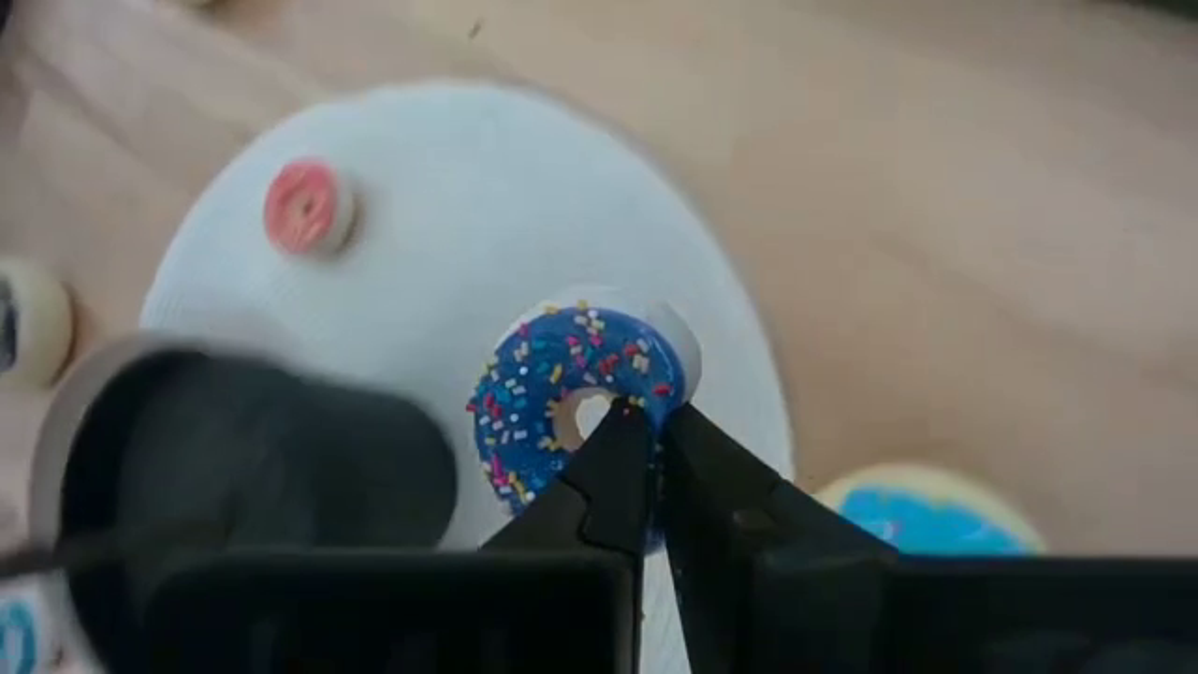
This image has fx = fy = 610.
Q1. Next: the blue sprinkled donut near x=564, y=401 or the mini pink donut near x=302, y=208, which is closer to the camera?
A1. The blue sprinkled donut

Q2. Does the mini pink donut near x=302, y=208 measure wider than 9cm across?
A2. No

